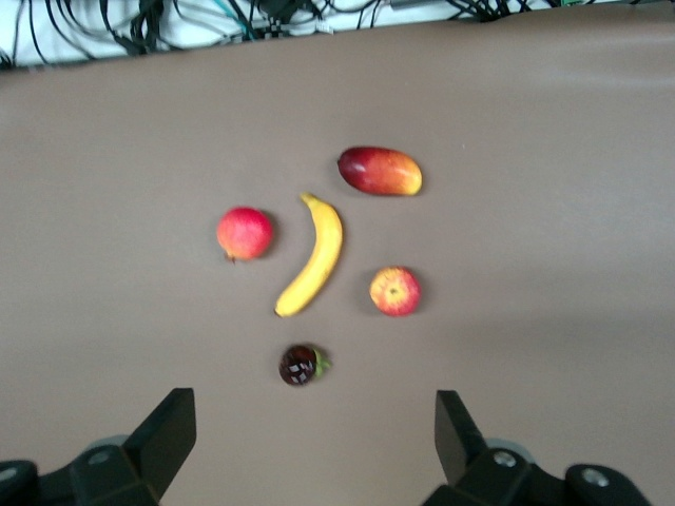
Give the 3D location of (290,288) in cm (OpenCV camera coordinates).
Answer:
(-7.5, 4.6, 61.4)

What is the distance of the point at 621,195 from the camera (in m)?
0.580

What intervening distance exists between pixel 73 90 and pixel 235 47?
0.955ft

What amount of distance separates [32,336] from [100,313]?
0.449 ft

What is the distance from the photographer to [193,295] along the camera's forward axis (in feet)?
2.187

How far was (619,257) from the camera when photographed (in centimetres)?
58.2

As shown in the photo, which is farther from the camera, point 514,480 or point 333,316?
point 333,316

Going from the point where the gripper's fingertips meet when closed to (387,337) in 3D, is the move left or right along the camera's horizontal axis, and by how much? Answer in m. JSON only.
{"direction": "right", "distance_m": 0.082}

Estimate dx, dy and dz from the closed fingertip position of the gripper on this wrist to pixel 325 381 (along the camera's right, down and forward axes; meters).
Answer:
(-0.014, 0.132, 0.477)

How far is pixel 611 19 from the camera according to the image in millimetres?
575

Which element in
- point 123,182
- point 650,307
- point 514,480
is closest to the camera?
point 514,480

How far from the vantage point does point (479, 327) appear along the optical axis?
0.609 meters

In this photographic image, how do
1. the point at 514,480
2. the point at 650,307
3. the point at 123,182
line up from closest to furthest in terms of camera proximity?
1. the point at 514,480
2. the point at 650,307
3. the point at 123,182

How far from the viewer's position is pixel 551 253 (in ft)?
1.948

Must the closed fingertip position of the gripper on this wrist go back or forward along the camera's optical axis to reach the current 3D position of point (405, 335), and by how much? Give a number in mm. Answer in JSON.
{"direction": "forward", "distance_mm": 460}

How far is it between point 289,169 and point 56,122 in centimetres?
41.6

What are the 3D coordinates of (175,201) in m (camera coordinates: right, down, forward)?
(-0.270, -0.091, 0.666)

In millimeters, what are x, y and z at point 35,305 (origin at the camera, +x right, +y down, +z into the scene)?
(-529, 83, 701)

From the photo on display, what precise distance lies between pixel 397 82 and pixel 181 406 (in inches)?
23.18

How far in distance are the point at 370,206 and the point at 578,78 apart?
13.75 inches

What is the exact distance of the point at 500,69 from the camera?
23.48 inches

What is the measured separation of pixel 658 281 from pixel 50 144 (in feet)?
3.221

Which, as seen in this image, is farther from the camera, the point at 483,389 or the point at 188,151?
the point at 188,151

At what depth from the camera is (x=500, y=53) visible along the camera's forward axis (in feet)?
1.954

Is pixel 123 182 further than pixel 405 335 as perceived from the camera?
Yes

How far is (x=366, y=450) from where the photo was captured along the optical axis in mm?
635

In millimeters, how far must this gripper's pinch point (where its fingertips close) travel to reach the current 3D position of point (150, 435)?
66
